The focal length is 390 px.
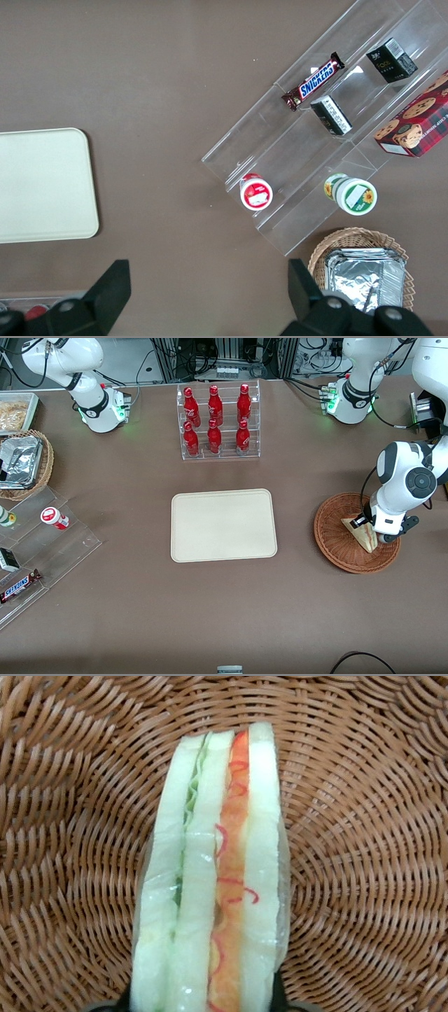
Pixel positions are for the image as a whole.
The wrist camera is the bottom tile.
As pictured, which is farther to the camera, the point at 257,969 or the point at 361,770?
the point at 361,770

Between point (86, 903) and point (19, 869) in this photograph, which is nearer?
point (19, 869)

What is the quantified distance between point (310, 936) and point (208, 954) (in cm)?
10.7

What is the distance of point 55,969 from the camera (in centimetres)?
22.1

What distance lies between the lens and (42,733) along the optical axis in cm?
18.1

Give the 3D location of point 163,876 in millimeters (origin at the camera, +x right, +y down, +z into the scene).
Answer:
(-21, 12, 139)

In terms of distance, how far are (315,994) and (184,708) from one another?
0.18 meters

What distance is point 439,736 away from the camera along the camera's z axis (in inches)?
7.04

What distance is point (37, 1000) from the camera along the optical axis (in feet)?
0.68

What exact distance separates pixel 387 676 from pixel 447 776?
0.06 meters

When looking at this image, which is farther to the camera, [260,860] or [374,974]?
[374,974]

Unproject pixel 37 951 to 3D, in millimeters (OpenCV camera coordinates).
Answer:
(-103, 59, 213)

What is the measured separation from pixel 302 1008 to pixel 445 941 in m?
0.14

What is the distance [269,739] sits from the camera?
0.536ft

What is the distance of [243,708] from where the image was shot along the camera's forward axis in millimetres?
199

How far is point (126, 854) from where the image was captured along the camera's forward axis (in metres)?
0.22

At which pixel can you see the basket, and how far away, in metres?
(395,865), 0.202 metres

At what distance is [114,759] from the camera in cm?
20.9
